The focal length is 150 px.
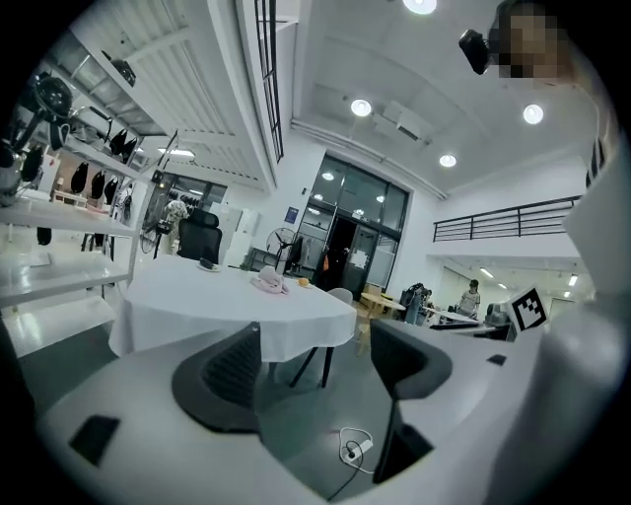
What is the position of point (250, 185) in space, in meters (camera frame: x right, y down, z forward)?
(-1.853, -1.887, 3.833)

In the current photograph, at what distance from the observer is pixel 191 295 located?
1.333 ft

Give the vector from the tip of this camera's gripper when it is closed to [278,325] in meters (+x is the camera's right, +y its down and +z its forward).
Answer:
(-0.143, 0.213, 0.384)

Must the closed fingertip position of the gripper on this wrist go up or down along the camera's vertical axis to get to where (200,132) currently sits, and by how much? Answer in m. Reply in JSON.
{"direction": "up", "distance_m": 2.323}

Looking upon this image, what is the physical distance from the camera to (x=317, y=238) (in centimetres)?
437.1

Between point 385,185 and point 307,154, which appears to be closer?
point 307,154

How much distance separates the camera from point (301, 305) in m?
0.718

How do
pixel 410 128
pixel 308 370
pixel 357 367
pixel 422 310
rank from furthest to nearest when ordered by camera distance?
pixel 422 310
pixel 410 128
pixel 357 367
pixel 308 370

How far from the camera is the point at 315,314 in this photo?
0.663 m

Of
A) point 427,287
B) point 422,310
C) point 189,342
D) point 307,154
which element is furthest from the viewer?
point 427,287

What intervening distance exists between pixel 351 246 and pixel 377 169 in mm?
2763

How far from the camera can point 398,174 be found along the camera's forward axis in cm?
452.7

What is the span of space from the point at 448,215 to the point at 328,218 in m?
4.465

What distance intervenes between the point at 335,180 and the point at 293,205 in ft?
5.515

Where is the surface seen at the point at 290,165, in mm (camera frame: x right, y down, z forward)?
(-769, -2604, 4047)

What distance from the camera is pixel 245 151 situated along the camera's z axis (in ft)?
6.985

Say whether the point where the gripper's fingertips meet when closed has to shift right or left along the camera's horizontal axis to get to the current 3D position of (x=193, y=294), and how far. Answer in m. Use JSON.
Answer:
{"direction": "left", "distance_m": 0.429}

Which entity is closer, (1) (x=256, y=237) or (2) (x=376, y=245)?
(1) (x=256, y=237)

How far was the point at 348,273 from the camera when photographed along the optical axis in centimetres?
451.7

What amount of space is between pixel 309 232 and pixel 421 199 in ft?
14.453

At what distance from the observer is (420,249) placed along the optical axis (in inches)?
184.09

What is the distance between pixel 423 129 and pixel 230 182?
19.264ft

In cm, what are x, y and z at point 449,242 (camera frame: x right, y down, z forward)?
(454.1, -33.9, 407.6)

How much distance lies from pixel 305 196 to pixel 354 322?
386.0 cm

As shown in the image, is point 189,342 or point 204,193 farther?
point 204,193

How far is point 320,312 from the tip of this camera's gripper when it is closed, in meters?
0.644

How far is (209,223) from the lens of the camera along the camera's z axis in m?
1.364
